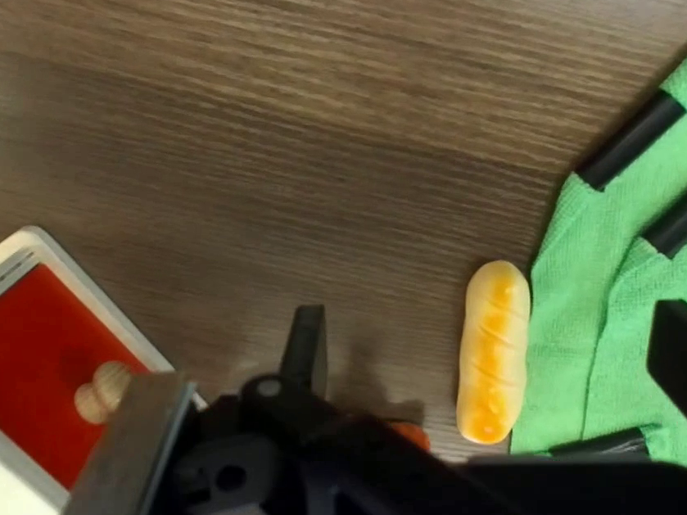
Prompt: Need the camera-distance difference: pixel column 449, row 321 minus pixel column 608, row 101.
Response: 4.7 cm

Prompt: what is distance of pixel column 403, row 487 to the camera
Response: 8.1 cm

Prompt: Tell me the distance from the viewpoint to pixel column 44, row 455.
Response: 23.1 cm

Prompt: how far away is pixel column 133, row 274 from the camera in this shot
Response: 30.8 cm

Prompt: Now find how far pixel column 403, row 487 is from the bread @ column 493, row 353.
Response: 21.7 cm

Prompt: what depth is the bread @ column 493, row 353 at
Response: 28.7 cm

Prompt: In this picture, how far from the camera is pixel column 411, row 203?
Response: 28.4 cm

